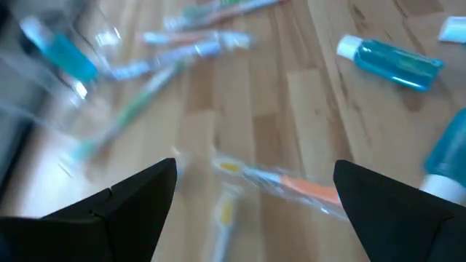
1. left/right + up/down from the gripper's centerline to the white cap at (350, 42)
right: 4.3 inches / up: 2.4 inches
2. The toothbrush at (89, 145), relative to the gripper: left side or right side?
left
3. What's the fingertip-to-target distance if the target is the blue bottle at (411, 69)?
7.9 inches
4. Does the TCP fall short of the toothbrush at (89, 145) after 3 inches along its heading?
yes
